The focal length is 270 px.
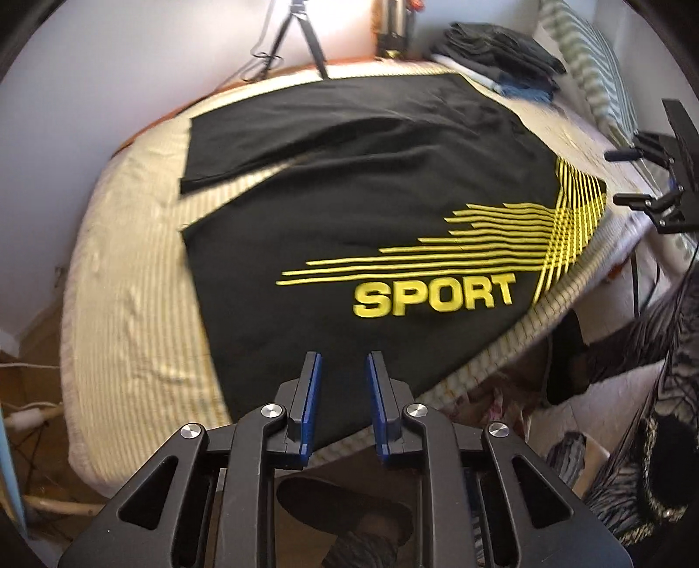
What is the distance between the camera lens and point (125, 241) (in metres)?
0.209

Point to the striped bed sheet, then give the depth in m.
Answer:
(127, 279), 0.187 m

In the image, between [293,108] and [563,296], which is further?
[293,108]

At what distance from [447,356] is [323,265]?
0.101m

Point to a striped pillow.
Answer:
(599, 57)

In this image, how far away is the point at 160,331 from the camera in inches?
6.51

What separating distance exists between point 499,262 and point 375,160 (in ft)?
0.458

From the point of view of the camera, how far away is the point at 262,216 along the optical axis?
0.663 ft

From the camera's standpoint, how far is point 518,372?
45.3 centimetres

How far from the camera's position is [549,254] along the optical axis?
0.184 metres

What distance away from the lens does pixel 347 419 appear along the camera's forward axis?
0.141 m

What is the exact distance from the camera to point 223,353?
15.6 centimetres

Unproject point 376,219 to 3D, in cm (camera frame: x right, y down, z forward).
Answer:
(2.4, -5.4, 19.8)

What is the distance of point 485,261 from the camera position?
0.595ft

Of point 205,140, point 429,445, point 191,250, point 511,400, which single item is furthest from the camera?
point 511,400

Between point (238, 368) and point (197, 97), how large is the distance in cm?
57.4

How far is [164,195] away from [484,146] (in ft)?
1.205

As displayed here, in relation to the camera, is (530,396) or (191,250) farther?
(530,396)

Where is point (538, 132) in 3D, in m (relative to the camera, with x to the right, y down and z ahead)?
(0.312, -0.254, 0.291)
